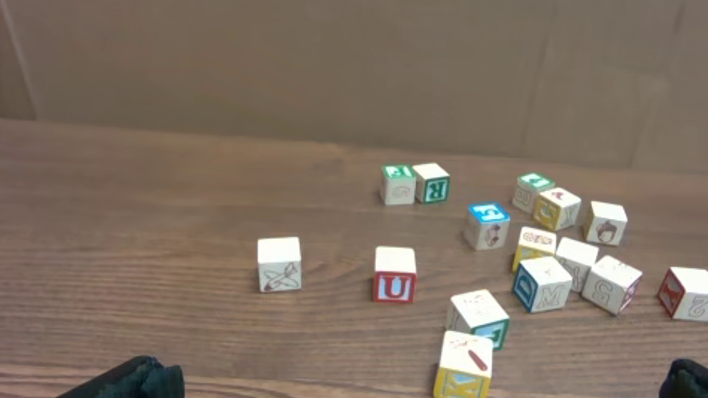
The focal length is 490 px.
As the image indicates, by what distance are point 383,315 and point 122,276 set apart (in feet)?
0.648

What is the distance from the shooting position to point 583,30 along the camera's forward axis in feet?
1.735

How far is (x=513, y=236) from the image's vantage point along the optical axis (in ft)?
1.449

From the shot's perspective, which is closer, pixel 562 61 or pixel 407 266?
pixel 407 266

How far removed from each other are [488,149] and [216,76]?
34.8cm

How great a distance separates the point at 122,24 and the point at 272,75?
0.179 metres

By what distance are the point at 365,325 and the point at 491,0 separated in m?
0.390

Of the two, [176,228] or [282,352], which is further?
[176,228]

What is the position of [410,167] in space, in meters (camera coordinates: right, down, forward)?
(0.058, -0.031, 0.486)

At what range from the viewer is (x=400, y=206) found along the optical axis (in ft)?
1.587

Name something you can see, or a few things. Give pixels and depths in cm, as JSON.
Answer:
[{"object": "yellow-sided cube", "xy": [464, 370], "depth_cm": 26.3}, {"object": "red-sided cube", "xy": [394, 276], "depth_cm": 34.4}]

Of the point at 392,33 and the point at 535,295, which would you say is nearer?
the point at 535,295

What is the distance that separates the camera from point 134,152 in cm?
57.2

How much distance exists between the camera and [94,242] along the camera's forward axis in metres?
0.416

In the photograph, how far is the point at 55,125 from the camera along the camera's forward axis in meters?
0.633

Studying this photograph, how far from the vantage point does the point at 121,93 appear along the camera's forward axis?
2.101ft

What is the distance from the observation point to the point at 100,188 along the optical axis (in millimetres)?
495

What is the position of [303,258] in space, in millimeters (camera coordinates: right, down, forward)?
(-41, 49, 403)
